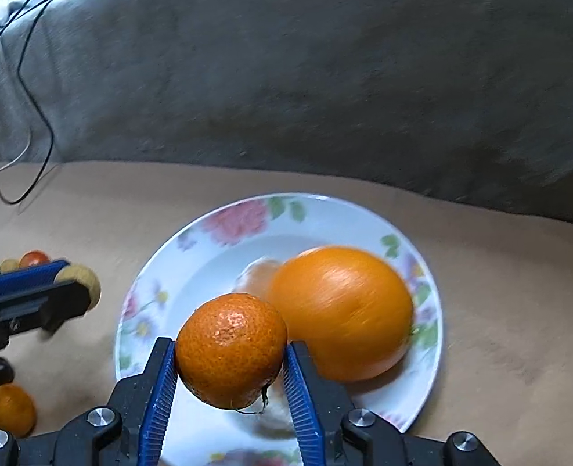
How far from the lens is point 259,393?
4.19 inches

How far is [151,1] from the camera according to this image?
194mm

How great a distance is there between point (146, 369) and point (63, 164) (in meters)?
0.38

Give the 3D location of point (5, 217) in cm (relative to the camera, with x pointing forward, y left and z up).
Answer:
(32.4, 32.6, 2.5)

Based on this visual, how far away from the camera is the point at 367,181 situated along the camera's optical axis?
278 millimetres

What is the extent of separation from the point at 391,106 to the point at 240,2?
0.11 metres

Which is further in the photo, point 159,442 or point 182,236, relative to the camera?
point 182,236

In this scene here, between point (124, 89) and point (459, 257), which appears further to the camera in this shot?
point (124, 89)

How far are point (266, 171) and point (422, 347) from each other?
0.20 metres

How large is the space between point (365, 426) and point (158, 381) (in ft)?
0.18

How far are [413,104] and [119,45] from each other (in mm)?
217

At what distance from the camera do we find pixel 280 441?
0.15 metres

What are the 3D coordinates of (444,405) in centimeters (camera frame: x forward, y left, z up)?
(16.2, -8.8, -8.8)

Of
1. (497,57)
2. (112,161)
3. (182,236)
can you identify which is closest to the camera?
(497,57)

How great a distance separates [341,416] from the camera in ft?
0.26

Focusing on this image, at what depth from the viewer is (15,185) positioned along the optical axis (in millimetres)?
366

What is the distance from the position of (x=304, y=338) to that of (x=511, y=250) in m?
0.17

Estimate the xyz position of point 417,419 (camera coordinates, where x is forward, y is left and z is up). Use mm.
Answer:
(160, -72, -94)

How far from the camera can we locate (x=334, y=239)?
223 mm

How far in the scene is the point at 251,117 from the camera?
10.23 inches

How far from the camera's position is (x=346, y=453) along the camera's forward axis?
0.224ft

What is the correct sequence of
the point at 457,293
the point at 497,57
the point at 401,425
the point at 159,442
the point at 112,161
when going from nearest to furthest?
the point at 159,442
the point at 401,425
the point at 497,57
the point at 457,293
the point at 112,161

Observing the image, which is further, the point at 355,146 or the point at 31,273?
the point at 355,146
